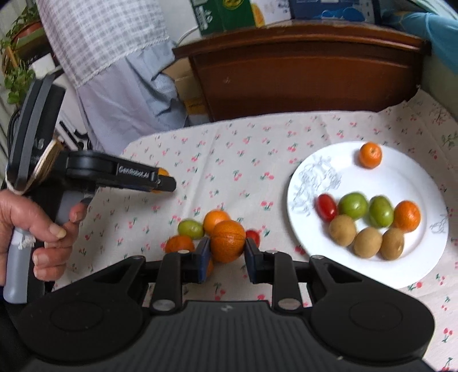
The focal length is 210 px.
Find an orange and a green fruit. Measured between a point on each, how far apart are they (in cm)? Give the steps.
Orange: at (228, 237), depth ≈ 14.0 cm
Green fruit: at (352, 204), depth ≈ 18.4 cm
Gap across the image ≈ 12.3 cm
Depth gap = 18.4 - 14.0 = 4.4 cm
Straight-line distance = √(gap across the image² + depth gap²) = √(12.3² + 4.4²) = 13.1 cm
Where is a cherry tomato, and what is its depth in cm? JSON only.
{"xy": [325, 204], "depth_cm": 20.1}
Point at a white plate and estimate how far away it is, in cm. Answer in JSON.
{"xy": [331, 171], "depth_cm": 24.6}
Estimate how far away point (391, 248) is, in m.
0.145
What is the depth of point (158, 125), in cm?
61.9
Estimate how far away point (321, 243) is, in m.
0.185
